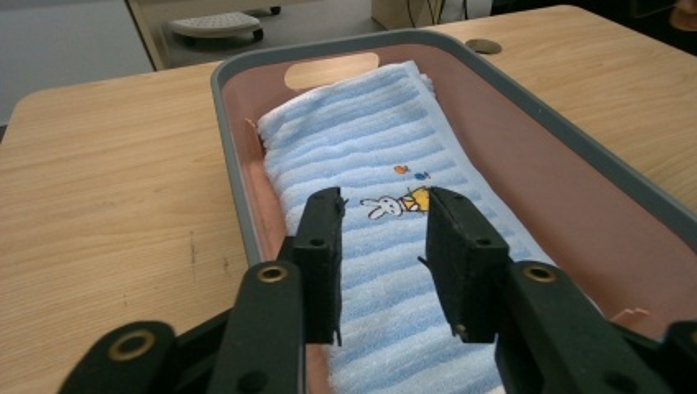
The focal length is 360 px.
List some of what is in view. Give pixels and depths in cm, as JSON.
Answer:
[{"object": "striped towel", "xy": [387, 222], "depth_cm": 23.5}]

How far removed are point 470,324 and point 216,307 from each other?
0.612 feet

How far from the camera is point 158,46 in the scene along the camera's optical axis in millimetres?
1295

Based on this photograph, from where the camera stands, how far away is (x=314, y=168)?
274 mm

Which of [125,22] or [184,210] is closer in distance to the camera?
[184,210]

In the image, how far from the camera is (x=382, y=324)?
188 millimetres

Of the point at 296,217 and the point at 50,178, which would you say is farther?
the point at 50,178

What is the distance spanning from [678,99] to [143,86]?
1.977ft

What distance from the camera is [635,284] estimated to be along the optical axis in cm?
18.8

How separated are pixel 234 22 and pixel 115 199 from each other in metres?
1.67

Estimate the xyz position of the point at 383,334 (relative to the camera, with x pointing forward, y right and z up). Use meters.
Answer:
(0.185, 0.018, -0.071)

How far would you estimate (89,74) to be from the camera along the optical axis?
1168 mm

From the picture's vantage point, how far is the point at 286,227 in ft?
0.84

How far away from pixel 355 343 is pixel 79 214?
9.38 inches

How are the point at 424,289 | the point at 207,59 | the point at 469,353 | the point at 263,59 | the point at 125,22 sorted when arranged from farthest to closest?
1. the point at 207,59
2. the point at 125,22
3. the point at 263,59
4. the point at 424,289
5. the point at 469,353

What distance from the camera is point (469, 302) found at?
0.08m

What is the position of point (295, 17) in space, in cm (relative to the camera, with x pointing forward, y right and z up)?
(196.9, -29.8, 100.0)

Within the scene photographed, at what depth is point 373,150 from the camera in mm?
282
